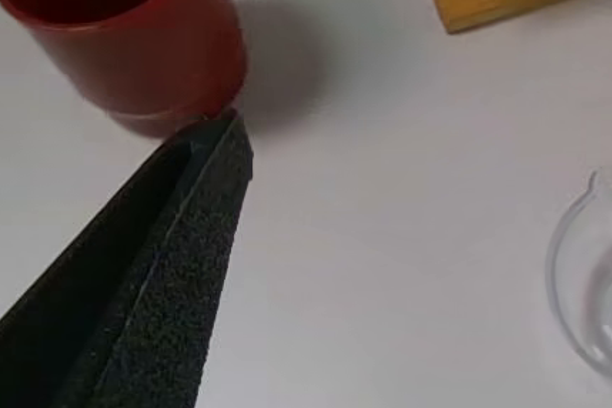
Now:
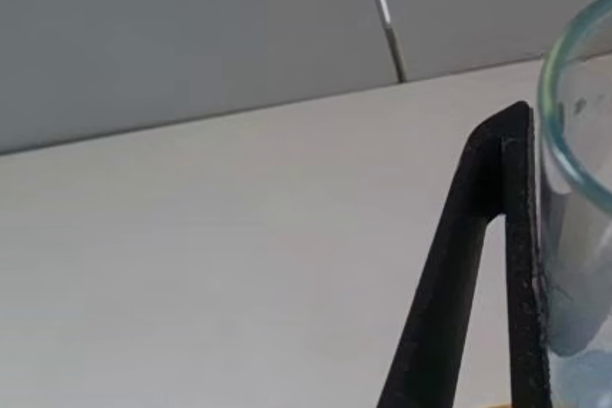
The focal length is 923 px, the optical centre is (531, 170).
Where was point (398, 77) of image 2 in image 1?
out of view
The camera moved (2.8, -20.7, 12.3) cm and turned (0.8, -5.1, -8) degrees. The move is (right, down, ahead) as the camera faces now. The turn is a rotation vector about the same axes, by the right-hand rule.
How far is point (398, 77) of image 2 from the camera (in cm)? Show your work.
In image 1: out of view, so can't triangulate
Estimated depth ≈ 42.2 cm
